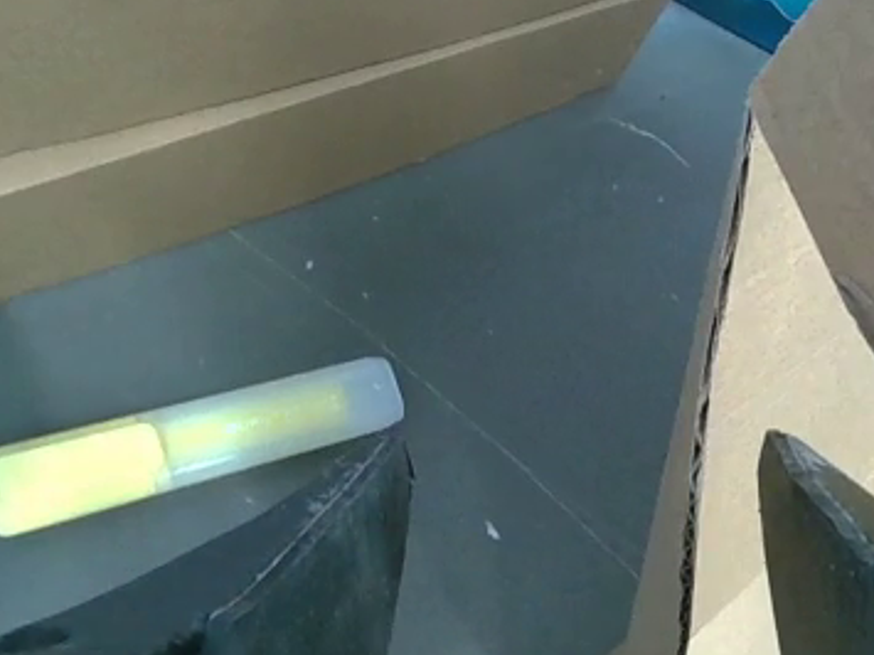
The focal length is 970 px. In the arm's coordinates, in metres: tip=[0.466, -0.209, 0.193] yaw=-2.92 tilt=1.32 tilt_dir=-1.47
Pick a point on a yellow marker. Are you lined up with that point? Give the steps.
Yellow marker: at (50, 481)
Spot straight below the gripper: (345, 610)
Offset right in the picture ≈ -0.085 m
Offset up in the picture ≈ 0.024 m
Picture right, in the arm's axes = (cos(yaw), sin(yaw)) = (cos(-2.92), sin(-2.92)) = (-0.976, -0.220)
Picture up, in the arm's axes = (-sin(yaw), cos(yaw)) = (0.220, -0.976)
Move = offset right × picture right + offset up × picture up = -0.085 × (-0.976, -0.220) + 0.024 × (0.220, -0.976) = (0.088, -0.005) m
Target = tip + move = (0.466, -0.209) + (0.088, -0.005) = (0.554, -0.214) m
Distance to move = √(0.088² + (-0.005)²) = 0.088 m
Lined up (within 0.02 m)? 0.088 ≥ 0.02, so no
